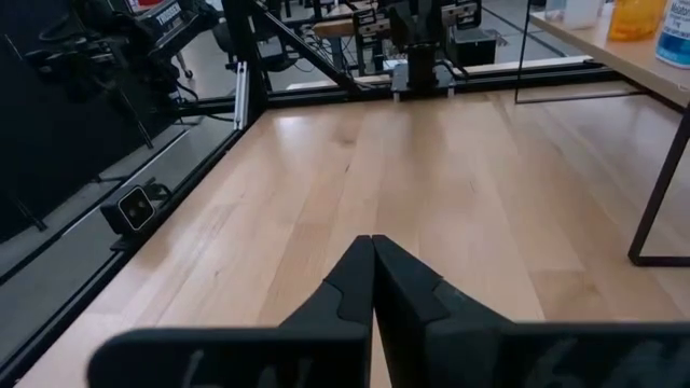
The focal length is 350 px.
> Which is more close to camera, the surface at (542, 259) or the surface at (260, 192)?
surface at (542, 259)
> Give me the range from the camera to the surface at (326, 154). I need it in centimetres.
55.7
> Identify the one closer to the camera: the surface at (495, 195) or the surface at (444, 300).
surface at (444, 300)
